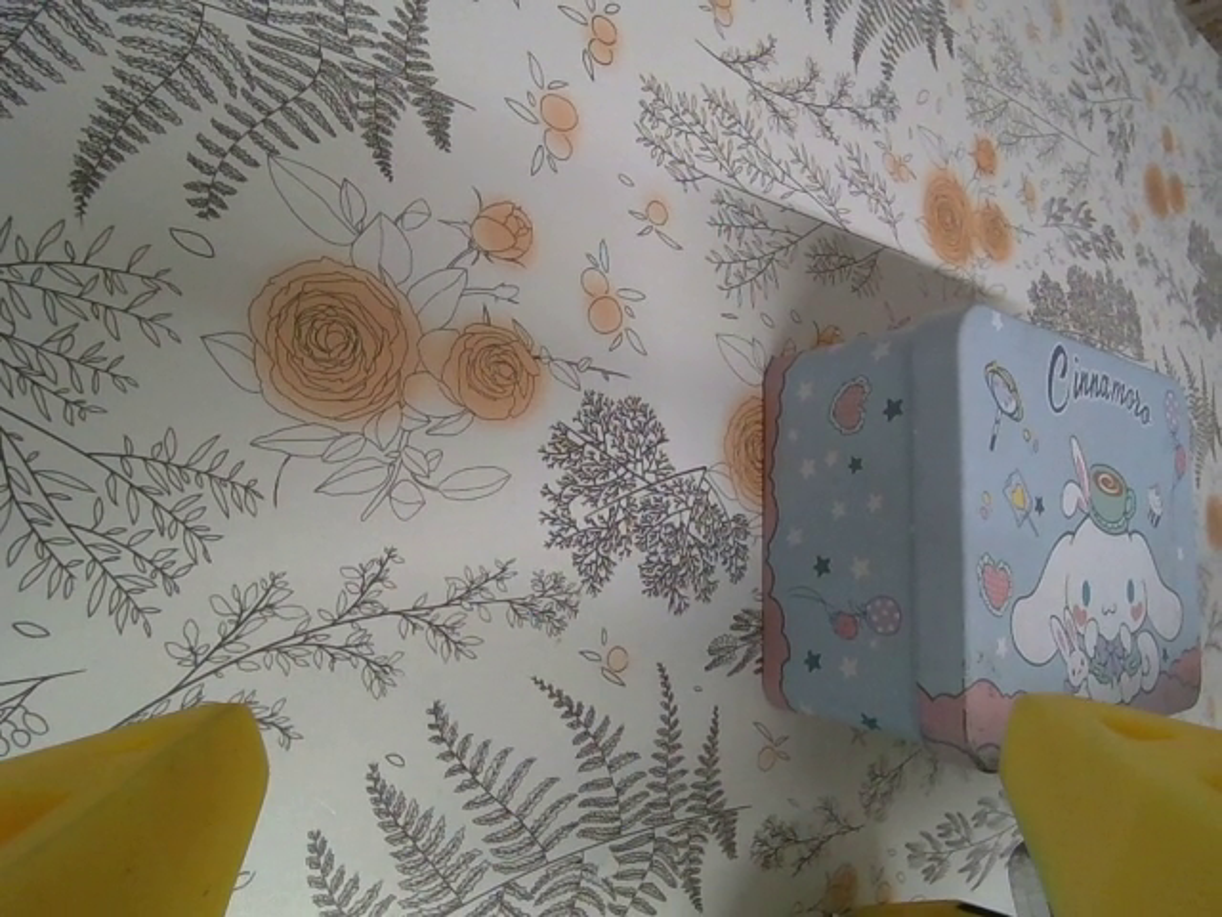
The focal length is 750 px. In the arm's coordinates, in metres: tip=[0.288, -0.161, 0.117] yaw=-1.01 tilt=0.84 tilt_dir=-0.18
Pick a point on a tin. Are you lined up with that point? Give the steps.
Tin: at (993, 554)
Going straight down, the gripper lands at: (366, 653)
Error right in the picture ~ 0.145 m
Error up in the picture ~ 0.021 m
Picture right, in the arm's axes = (cos(yaw), sin(yaw)) = (cos(-1.01), sin(-1.01)) = (0.532, -0.847)
Picture up, in the arm's axes = (-sin(yaw), cos(yaw)) = (0.847, 0.532)
Move = error right * picture right + error up * picture up = 0.145 * (0.532, -0.847) + 0.021 * (0.847, 0.532) = (0.095, -0.112) m
Target = tip + move = (0.288, -0.161) + (0.095, -0.112) = (0.383, -0.273) m
Distance to move = sqrt(0.095**2 + (-0.112)**2) = 0.147 m
Lined up (within 0.02 m)? 0.147 >= 0.02, so no
